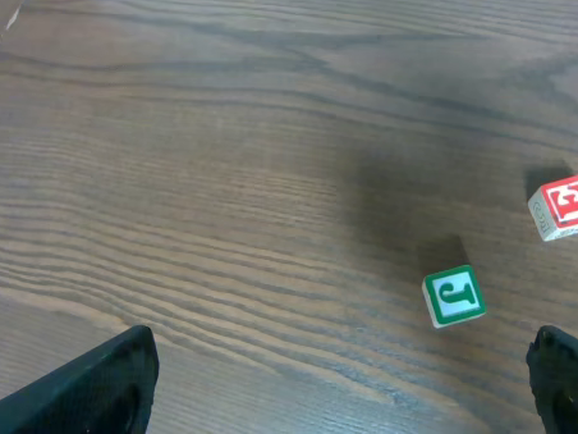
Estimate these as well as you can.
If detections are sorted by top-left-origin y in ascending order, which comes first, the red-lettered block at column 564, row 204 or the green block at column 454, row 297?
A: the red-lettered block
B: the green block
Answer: A
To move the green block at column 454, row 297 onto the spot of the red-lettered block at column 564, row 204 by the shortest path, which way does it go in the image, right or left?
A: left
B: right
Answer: B
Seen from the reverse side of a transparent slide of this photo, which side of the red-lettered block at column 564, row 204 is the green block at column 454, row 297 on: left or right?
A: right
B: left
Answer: A
